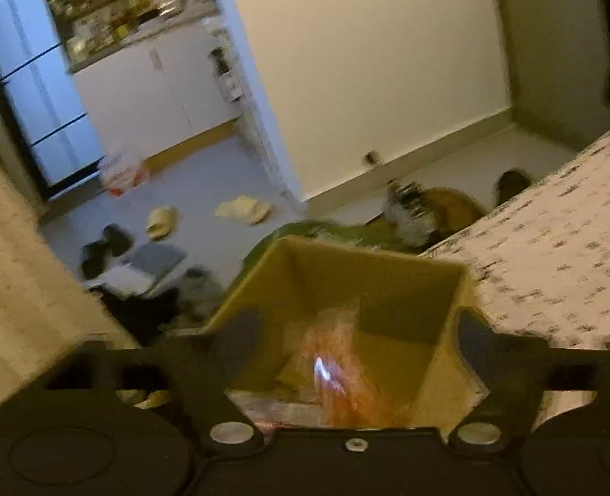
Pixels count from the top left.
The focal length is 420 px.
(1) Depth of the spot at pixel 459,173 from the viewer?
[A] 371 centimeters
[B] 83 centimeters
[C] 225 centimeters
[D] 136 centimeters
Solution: D
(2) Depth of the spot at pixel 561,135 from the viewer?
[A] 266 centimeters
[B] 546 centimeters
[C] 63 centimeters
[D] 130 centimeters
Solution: D
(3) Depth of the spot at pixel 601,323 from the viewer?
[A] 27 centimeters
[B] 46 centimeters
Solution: A
